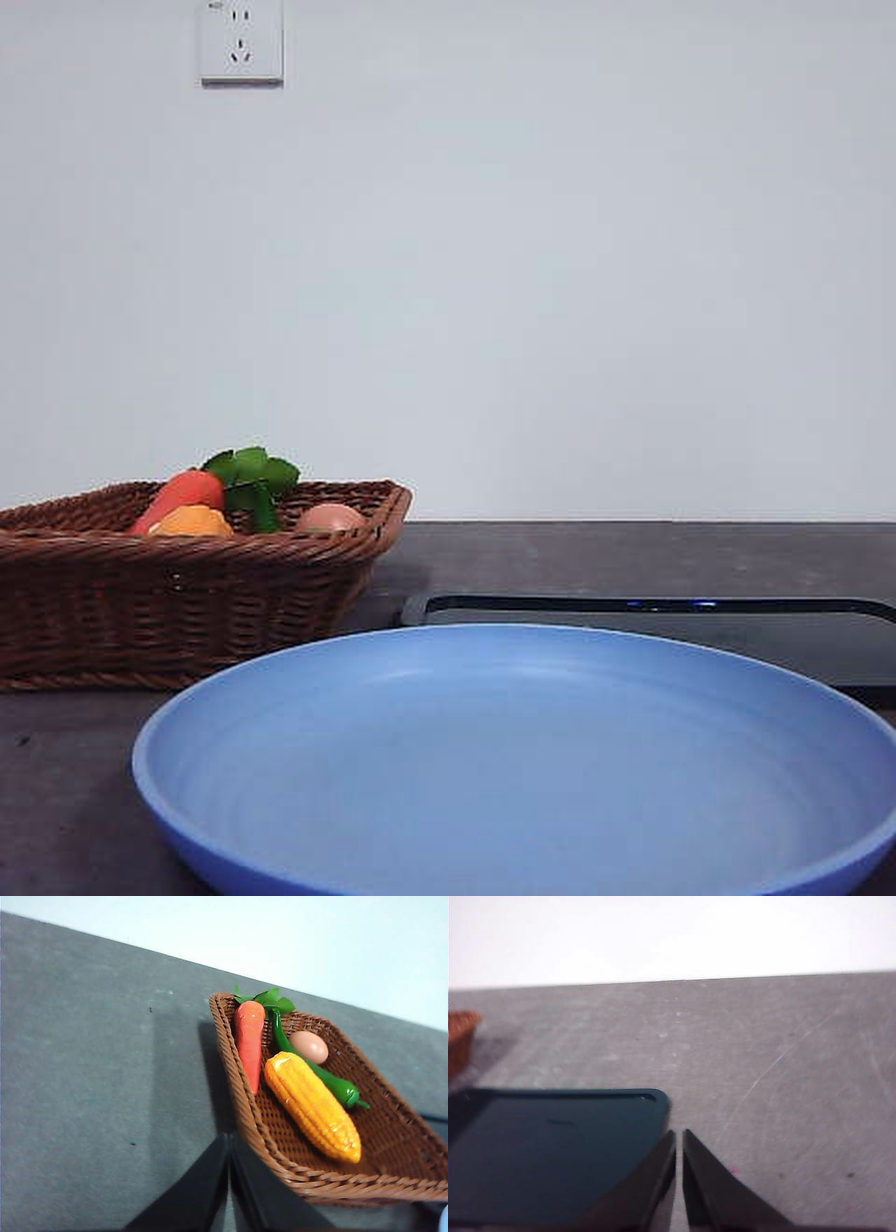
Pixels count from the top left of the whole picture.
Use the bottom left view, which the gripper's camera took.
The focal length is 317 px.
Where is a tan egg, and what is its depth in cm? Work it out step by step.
Location: (309, 1046)
Opposite edges: (291, 1034), (327, 1056)
Size in the image = sqrt((327 - 291)^2 + (1056 - 1034)^2) = 42 px
Physical size: about 5.7 cm
Distance = focal length * physical size / size in the image = 317 * 5.7 / 42 = 43.0 cm
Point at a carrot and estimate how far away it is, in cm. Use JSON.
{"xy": [249, 1038], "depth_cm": 36.6}
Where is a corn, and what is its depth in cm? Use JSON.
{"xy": [312, 1106], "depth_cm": 29.5}
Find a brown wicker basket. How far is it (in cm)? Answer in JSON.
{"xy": [392, 1126], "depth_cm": 32.5}
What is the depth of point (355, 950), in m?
0.752
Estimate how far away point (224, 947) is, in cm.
70.3
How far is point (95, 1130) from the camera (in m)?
0.257
